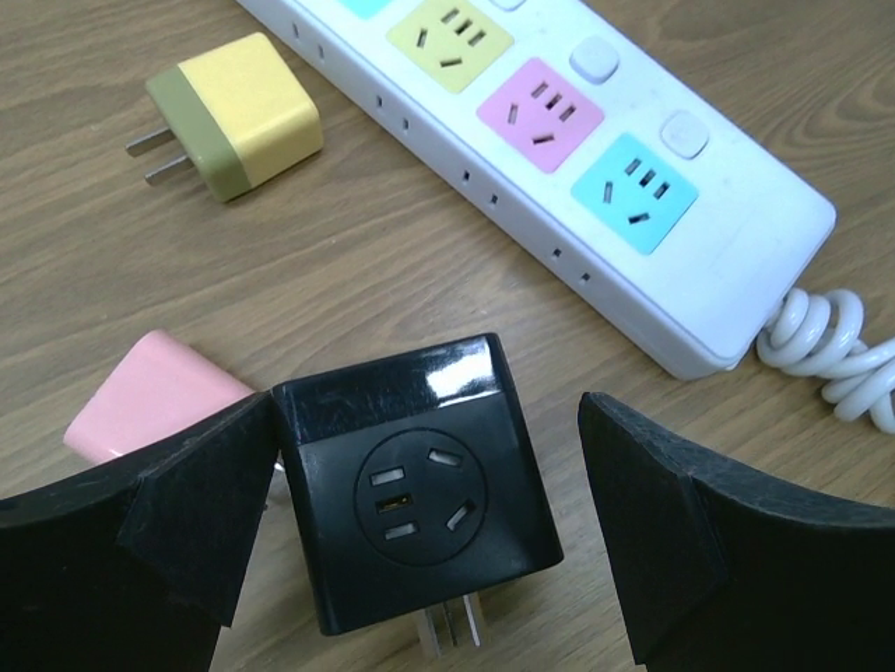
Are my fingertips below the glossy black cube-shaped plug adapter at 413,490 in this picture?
no
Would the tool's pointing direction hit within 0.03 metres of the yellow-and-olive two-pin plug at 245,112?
no
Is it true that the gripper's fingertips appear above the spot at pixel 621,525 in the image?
yes
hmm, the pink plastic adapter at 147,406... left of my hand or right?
left
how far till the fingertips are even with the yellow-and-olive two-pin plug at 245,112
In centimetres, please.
roughly 8.9 centimetres
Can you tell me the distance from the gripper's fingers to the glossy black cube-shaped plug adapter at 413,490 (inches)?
roughly 1.1 inches
